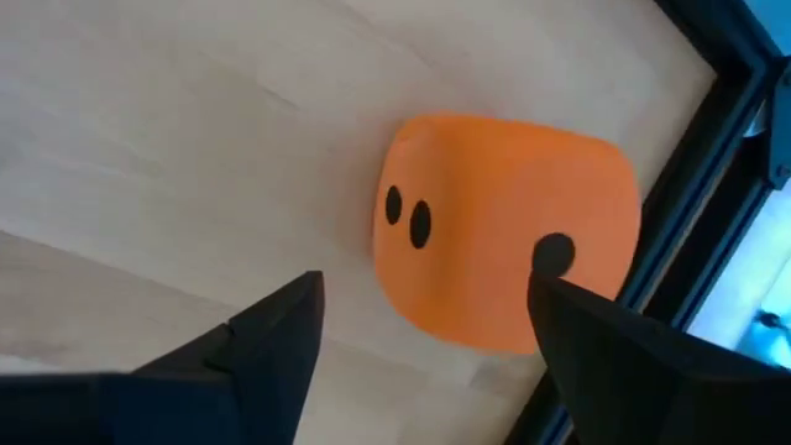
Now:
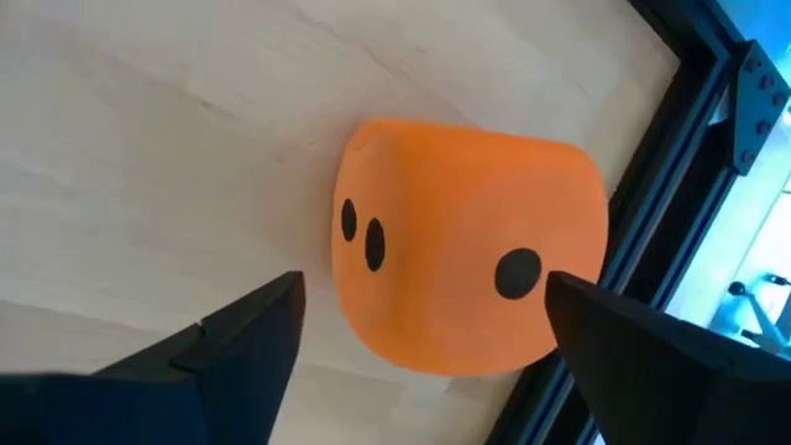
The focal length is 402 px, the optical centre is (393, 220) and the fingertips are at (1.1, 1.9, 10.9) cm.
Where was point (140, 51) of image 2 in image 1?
[219, 45]
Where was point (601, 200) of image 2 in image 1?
[634, 198]
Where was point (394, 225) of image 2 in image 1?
[440, 207]
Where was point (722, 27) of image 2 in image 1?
[760, 42]
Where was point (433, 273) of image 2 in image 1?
[475, 251]
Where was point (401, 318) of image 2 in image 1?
[443, 292]
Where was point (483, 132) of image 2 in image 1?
[526, 125]
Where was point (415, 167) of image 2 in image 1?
[463, 154]
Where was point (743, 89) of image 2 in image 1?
[780, 104]
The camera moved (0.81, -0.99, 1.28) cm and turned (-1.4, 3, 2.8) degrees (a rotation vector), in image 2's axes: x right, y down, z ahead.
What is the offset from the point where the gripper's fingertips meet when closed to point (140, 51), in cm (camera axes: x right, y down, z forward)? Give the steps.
In image 1: (219, 45)
Lens distortion: small
Corrected for the turn = (219, 45) rotated by (1.4, -3, -2.8) degrees = (182, 38)
Parallax in x = 182 - 140 = 42 px
Pixels from centre = 182 - 393 = -211 px
Depth = (focal length * move right - pixels from centre * move ahead) / parallax = (402 * 0.81 - (-211) * 1.28) / 42 = (325.62 - (-270.08)) / 42 = 595.7 / 42 = 14.2 cm
Right of the camera = (x - centre x) * depth / focal length = (140 - 393) * 14.2 / 402 = -8.9 cm
Down from the camera = (y - centre y) * depth / focal length = (51 - 220) * 14.2 / 402 = -6.0 cm
Offset = (right, down, depth) - fingertips = (-8.9, -6.0, 14.2) - (1.1, 1.9, 10.9) = (-10.0, -7.9, 3.3) cm
Would closing now pinch that exact spot? no
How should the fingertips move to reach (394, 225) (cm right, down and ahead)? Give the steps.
In image 1: (440, 207)
Lens distortion: small
Corrected for the turn = (440, 207) rotated by (1.4, -3, -2.8) degrees = (418, 195)
Parallax in y = 195 - 225 = -30 px
Pixels from centre = 195 - 220 = -25 px
Depth = (focal length * move down - pixels from centre * move ahead) / parallax = (402 * (-0.99) - (-25) * 1.28) / (-30) = (-397.98 - (-32)) / (-30) = -365.98 / (-30) = 12.2 cm
Right of the camera = (x - centre x) * depth / focal length = (394 - 393) * 12.2 / 402 = 0.0 cm
Down from the camera = (y - centre y) * depth / focal length = (225 - 220) * 12.2 / 402 = 0.2 cm
Offset = (right, down, depth) - fingertips = (0.0, 0.2, 12.2) - (1.1, 1.9, 10.9) = (-1.1, -1.7, 1.3) cm
Would closing now pinch that exact spot? no
